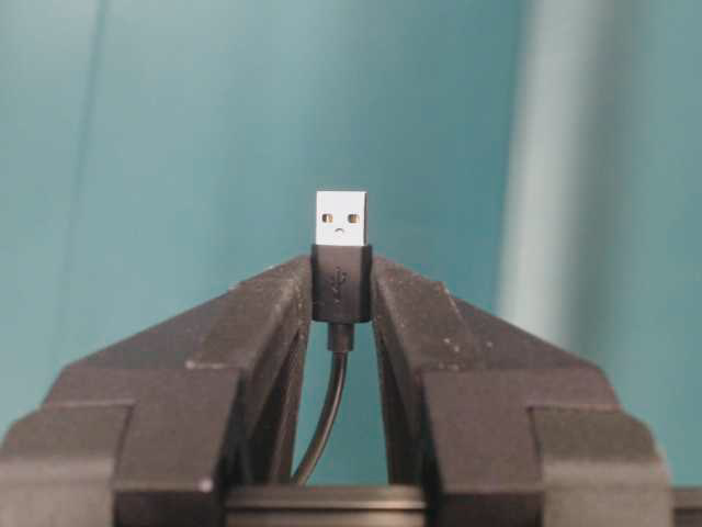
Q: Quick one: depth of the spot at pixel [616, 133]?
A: 34.0 cm.
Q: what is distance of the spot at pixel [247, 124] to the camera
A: 32.3 cm.
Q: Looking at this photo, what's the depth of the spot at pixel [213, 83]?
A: 31.8 cm.
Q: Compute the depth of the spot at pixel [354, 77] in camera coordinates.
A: 33.6 cm.
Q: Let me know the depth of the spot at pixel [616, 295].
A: 34.4 cm.
